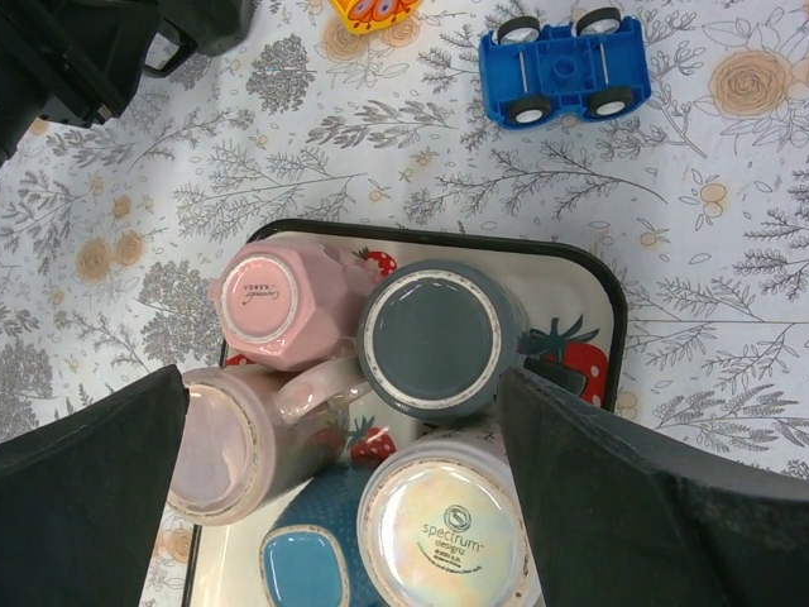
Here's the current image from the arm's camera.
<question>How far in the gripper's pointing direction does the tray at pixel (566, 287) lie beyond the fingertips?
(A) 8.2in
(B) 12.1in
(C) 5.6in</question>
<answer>(C) 5.6in</answer>
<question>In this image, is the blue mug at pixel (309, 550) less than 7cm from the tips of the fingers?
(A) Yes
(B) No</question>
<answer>(B) No</answer>
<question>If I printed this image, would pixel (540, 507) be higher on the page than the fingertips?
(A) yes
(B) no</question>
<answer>(B) no</answer>
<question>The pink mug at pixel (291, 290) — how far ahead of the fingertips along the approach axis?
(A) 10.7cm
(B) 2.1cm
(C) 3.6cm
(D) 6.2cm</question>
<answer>(A) 10.7cm</answer>
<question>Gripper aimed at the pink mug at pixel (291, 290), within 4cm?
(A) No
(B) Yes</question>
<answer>(A) No</answer>
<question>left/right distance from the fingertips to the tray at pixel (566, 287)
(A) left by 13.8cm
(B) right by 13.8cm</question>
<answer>(B) right by 13.8cm</answer>
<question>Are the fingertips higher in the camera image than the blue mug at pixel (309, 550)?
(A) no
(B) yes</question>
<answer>(B) yes</answer>
